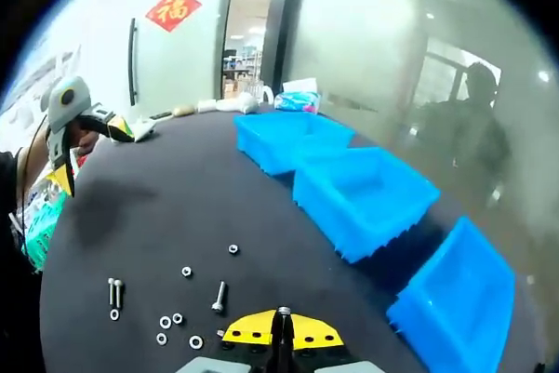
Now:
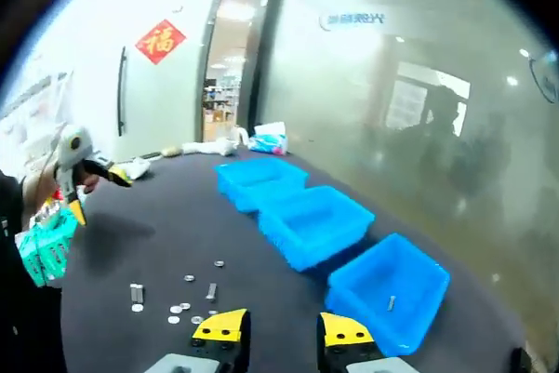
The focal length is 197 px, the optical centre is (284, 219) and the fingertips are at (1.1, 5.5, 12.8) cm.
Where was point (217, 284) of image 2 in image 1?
[227, 283]
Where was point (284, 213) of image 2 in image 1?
[330, 176]
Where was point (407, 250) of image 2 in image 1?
[479, 244]
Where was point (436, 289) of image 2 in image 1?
[506, 299]
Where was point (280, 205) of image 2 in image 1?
[323, 165]
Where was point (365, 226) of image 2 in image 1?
[428, 203]
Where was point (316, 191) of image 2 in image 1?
[365, 152]
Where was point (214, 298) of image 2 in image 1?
[221, 306]
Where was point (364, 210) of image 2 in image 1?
[427, 183]
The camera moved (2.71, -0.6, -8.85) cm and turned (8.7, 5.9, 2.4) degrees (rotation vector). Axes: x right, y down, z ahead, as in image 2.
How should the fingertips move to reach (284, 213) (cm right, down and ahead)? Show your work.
In image 1: (330, 176)
Lens distortion: small
Corrected for the turn = (330, 176) rotated by (-8.7, -5.9, -2.4) degrees = (307, 206)
Disparity in x = 307 - 284 = 23 px
Pixels from centre = 307 - 284 = 23 px
Depth = (focal length · move right - pixels from centre · move ahead) / disparity = (197 · 2.71 - 23 · (-8.85)) / 23 = (533.87 - (-203.55)) / 23 = 737.42 / 23 = 32.1 cm
Right of the camera = (x - centre x) · depth / focal length = (284 - 284) · 32.1 / 197 = 0.0 cm
Down from the camera = (y - centre y) · depth / focal length = (213 - 219) · 32.1 / 197 = -1.0 cm
Offset = (right, down, depth) - fingertips = (0.0, -1.0, 32.1) - (1.1, 5.5, 12.8) = (-1.1, -6.5, 19.3) cm
Would closing now pinch that exact spot? no
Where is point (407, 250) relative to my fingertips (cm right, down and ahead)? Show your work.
In image 1: (479, 244)
Lens distortion: too large to triangulate
Depth ≈ 25.4 cm
Right of the camera ≈ 18.7 cm
Down from the camera ≈ 4.7 cm
Offset = (right, down, depth) - fingertips = (18.7, 4.7, 25.4) - (1.1, 5.5, 12.8) = (17.6, -0.8, 12.6) cm
Would closing now pinch that exact spot? no
